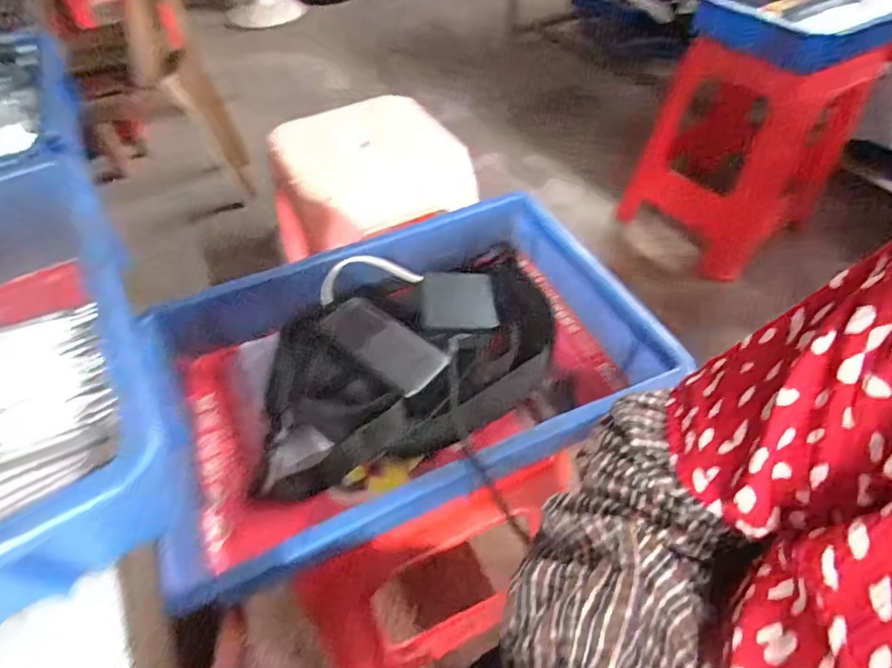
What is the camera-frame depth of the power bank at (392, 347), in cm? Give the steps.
Edge pixels: (335, 306), (432, 380)
Real span across the view: about 11.6 cm
Span in pixels = sqrt((432 - 335)^2 + (380 - 306)^2) = 122 px
Focal length: about 510 px
Distance from the camera = focal length * real span / span in pixels = 510 * 11.6 / 122 = 48.5 cm
